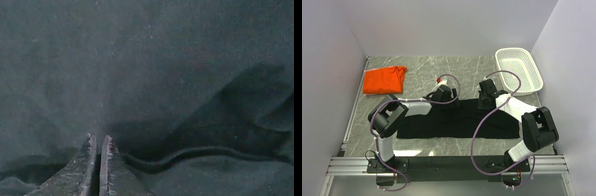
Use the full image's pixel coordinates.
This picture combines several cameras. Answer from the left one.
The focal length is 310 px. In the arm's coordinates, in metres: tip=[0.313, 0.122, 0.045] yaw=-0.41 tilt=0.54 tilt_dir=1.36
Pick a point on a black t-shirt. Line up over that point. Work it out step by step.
Black t-shirt: at (12, 62)
Going straight down, the gripper lands at: (109, 123)
Error right in the picture: about -0.056 m
Error up in the picture: about 0.032 m
Picture right, in the arm's axes = (cos(yaw), sin(yaw)) = (cos(-0.41), sin(-0.41)) = (0.917, -0.399)
Picture up, in the arm's axes = (-sin(yaw), cos(yaw)) = (0.399, 0.917)
Move = error right * picture right + error up * picture up = -0.056 * (0.917, -0.399) + 0.032 * (0.399, 0.917) = (-0.039, 0.052) m
Target = tip + move = (0.313, 0.122) + (-0.039, 0.052) = (0.274, 0.174) m
Length of the move = sqrt((-0.039)^2 + 0.052^2) = 0.065 m
Lined up before the move (within 0.02 m)? 0.065 >= 0.02, so no
